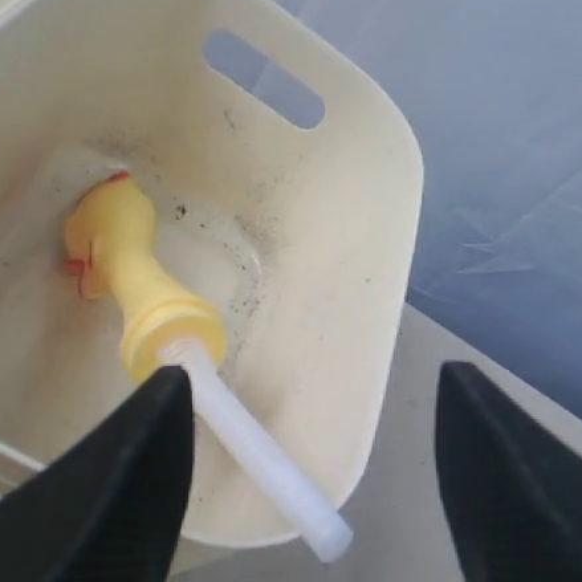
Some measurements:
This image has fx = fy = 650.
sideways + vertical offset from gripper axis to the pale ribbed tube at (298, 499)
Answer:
left by 0.4 centimeters, down by 6.8 centimeters
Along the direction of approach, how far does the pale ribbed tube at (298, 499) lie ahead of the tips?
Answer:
5.2 centimeters
